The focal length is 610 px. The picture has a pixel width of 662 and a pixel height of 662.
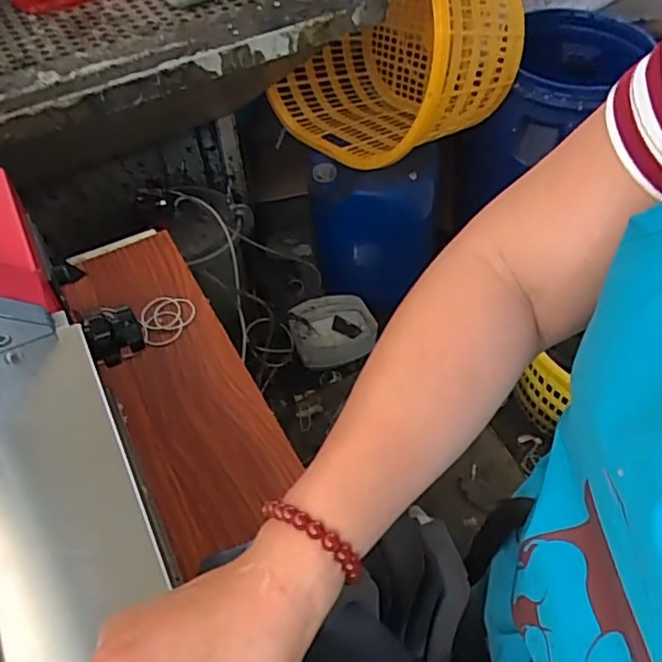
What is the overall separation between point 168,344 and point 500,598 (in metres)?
0.43

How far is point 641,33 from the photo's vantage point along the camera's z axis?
1.46m

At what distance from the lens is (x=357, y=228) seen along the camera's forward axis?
135.2cm

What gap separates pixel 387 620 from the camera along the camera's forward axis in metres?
0.43

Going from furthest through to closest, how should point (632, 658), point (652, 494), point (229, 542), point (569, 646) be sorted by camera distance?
point (229, 542) > point (569, 646) > point (632, 658) > point (652, 494)

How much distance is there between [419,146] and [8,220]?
87.2 centimetres

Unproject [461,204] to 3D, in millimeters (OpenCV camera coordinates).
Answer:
(292, -283, 1362)

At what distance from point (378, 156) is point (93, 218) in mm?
676

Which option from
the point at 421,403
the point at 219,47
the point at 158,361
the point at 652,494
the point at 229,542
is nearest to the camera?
the point at 652,494

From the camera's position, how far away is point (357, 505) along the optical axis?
275 mm

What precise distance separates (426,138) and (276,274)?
1.949ft

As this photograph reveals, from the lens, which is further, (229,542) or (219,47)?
(219,47)

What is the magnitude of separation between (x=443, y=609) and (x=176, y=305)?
1.422 ft

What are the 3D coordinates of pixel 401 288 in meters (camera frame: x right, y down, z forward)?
(0.184, -0.110, 1.582)

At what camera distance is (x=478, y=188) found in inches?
53.66

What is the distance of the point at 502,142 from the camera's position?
1.30 m

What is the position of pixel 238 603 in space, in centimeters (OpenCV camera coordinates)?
(-3.8, 11.1, 25.0)

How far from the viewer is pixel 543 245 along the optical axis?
311 millimetres

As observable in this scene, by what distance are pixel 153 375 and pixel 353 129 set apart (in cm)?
94.0

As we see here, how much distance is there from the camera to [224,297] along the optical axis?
1313mm

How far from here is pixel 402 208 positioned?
132.4 centimetres

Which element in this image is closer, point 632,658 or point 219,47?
point 632,658

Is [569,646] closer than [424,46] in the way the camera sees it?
Yes
